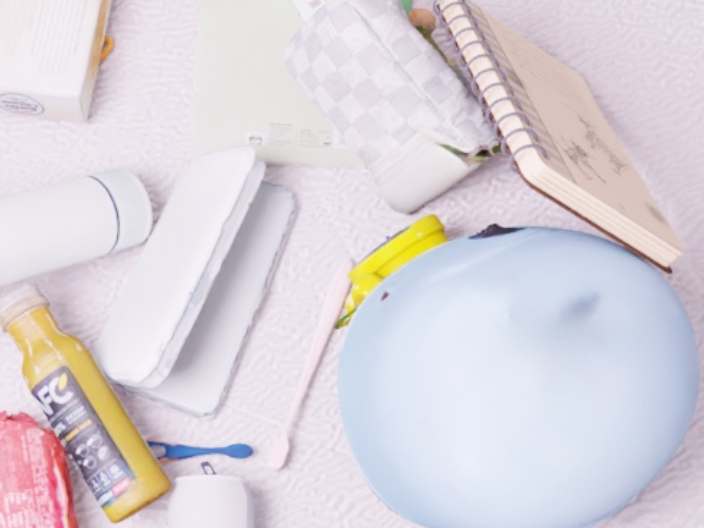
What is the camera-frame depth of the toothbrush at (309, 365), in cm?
102.9
